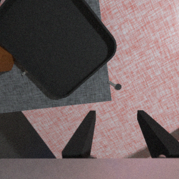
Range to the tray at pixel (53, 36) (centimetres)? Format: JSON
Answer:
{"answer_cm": 39.6}
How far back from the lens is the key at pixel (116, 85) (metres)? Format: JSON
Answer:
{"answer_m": 0.397}
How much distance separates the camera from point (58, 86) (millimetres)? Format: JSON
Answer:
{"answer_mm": 429}
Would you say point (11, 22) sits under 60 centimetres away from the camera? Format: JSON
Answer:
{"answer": true}
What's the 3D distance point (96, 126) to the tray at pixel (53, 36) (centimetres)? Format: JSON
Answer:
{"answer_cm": 30.6}
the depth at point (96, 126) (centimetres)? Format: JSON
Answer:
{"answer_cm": 44.5}
